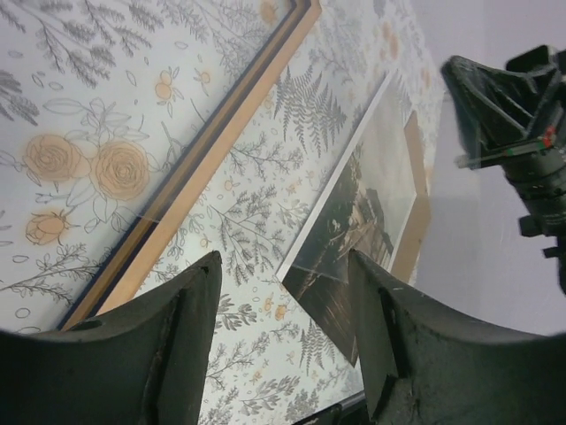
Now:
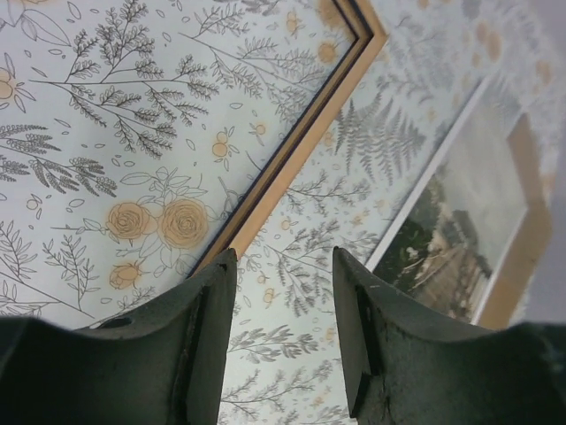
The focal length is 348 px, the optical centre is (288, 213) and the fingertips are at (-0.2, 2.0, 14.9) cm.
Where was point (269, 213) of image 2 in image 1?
[214, 171]
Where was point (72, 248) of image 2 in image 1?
out of view
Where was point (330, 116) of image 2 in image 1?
[271, 79]
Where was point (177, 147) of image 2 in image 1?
[115, 78]
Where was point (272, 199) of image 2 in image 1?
[217, 157]
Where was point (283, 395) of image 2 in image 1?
[224, 371]
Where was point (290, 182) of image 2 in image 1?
[234, 141]
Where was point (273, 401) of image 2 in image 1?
[214, 379]
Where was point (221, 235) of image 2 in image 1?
[163, 190]
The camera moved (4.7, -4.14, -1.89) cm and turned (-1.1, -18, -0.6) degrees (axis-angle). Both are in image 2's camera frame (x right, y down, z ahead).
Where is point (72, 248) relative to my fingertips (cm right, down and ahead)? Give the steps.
In image 1: out of view, so can't triangulate
Depth by eye ≈ 22.6 cm
Right of the camera ≈ -14.2 cm
Down from the camera ≈ 2.3 cm
From the fingertips = (right, down, depth) - fingertips = (-14.2, 2.3, 22.6) - (-0.2, 2.0, 14.9) = (-14.0, 0.3, 7.7) cm
Is that point where the fingertips would close? no
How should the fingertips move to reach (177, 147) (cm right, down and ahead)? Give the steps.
In image 1: (115, 78)
Lens distortion: small
With the camera's turn undone = (115, 78) rotated by (1.1, 18, 0.6) degrees = (237, 82)
Disparity in y = 82 - 147 = -65 px
Pixels from centre = 82 - 213 = -131 px
Depth = (focal length * move down - pixels from centre * move ahead) / disparity = (348 * (-4.14) - (-131) * (-1.89)) / (-65) = (-1440.72 - 247.59) / (-65) = -1688.31 / (-65) = 26.0 cm
Right of the camera = (x - centre x) * depth / focal length = (177 - 288) * 26.0 / 348 = -8.3 cm
Down from the camera = (y - centre y) * depth / focal length = (147 - 213) * 26.0 / 348 = -4.9 cm
From the fingertips = (right, down, depth) - fingertips = (-8.3, -4.9, 26.0) - (-0.2, 2.0, 14.9) = (-8.1, -6.9, 11.1) cm
Is that point where the fingertips would close? no
